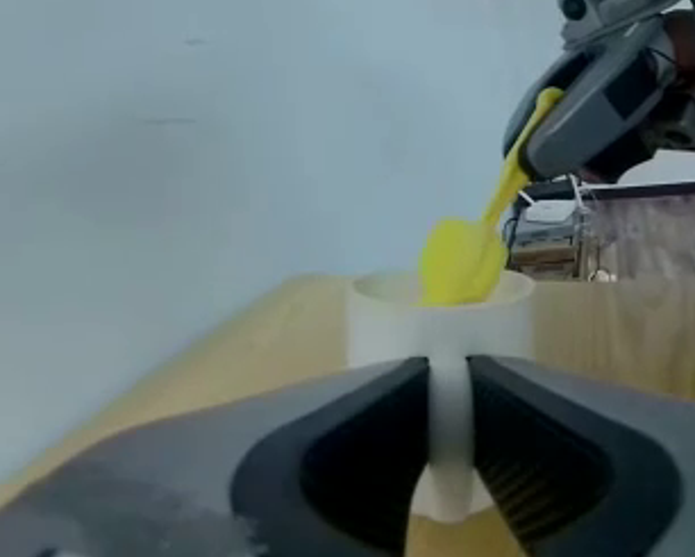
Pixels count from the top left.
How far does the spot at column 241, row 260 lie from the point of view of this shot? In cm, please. 44.5
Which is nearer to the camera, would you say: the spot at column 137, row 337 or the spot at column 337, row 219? spot at column 137, row 337
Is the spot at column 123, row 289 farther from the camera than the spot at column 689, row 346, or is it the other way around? spot at column 123, row 289
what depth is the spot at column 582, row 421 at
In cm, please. 6.5
